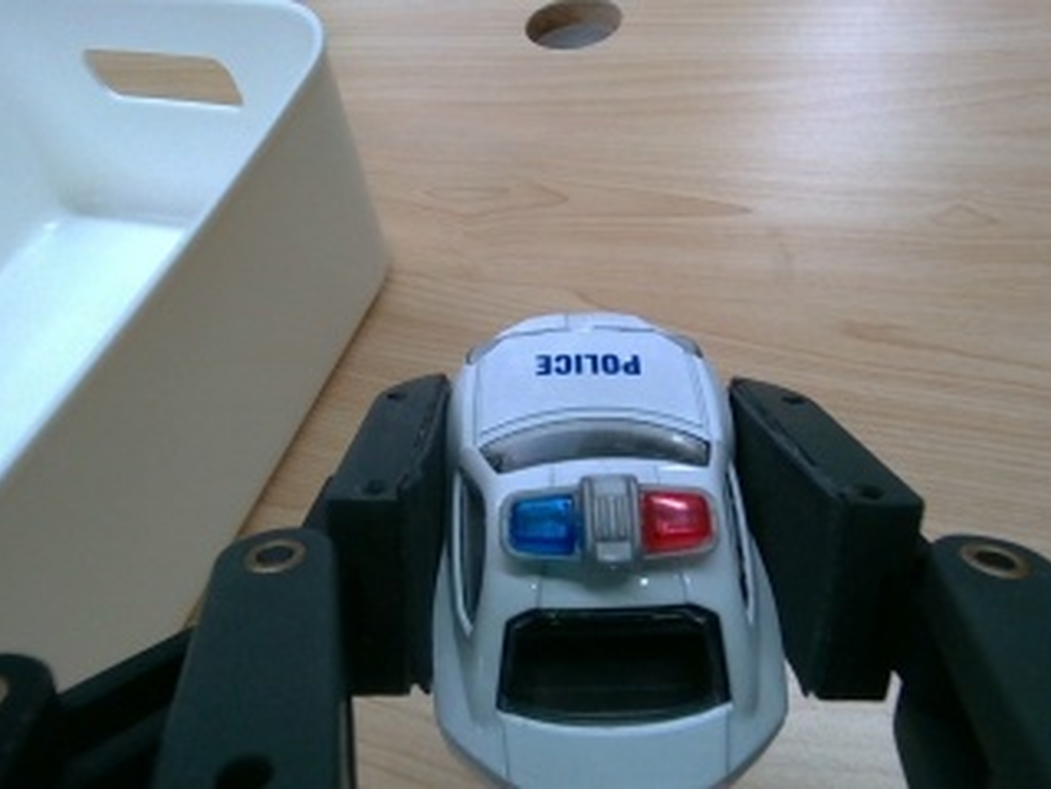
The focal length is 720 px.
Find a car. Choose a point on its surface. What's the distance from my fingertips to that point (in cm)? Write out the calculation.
Where the fingertips would meet: at (584, 435), depth: about 11.2 cm
Car: at (609, 655), depth: about 7.8 cm
Forward = object depth - fingertip depth = 7.8 - 11.2 = -3.4 cm
Right of the fingertips: about 0.0 cm
Down from the fingertips: about 2.2 cm
Straight-line distance = sqrt(forward^2 + right^2 + down^2) = sqrt((-3.4)^2 + 0.0^2 + 2.2^2) = 4.0 cm
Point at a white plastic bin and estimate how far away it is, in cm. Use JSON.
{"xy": [110, 258], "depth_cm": 30.7}
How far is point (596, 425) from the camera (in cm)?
8.5
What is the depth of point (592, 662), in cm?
7.8
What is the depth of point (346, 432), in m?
0.24
